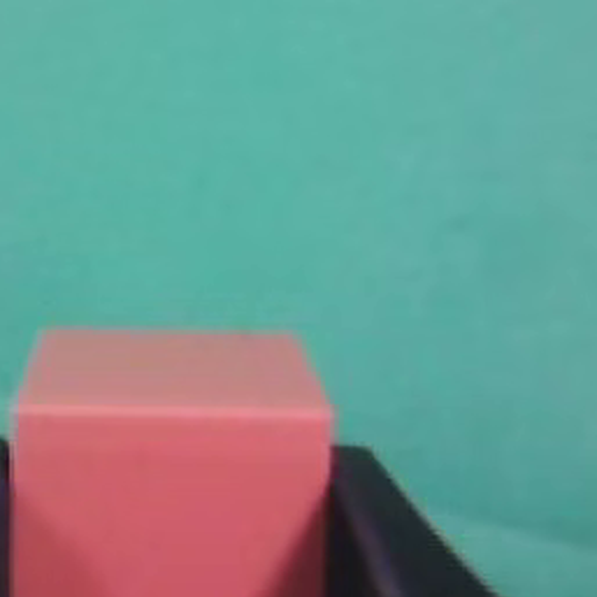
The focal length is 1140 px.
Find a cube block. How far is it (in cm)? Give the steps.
Position in the image: (170, 451)
Edge pixels: (12, 514), (321, 517)
Size in the image = √((321 − 12)² + (517 − 514)²) = 309 px
Real size ≈ 2.8 cm
Distance from the camera = focal length × real size / size in the image = 1140 × 2.8 / 309 = 10.3 cm
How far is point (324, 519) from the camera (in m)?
0.10
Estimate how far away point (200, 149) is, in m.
0.20
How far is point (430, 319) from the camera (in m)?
0.20
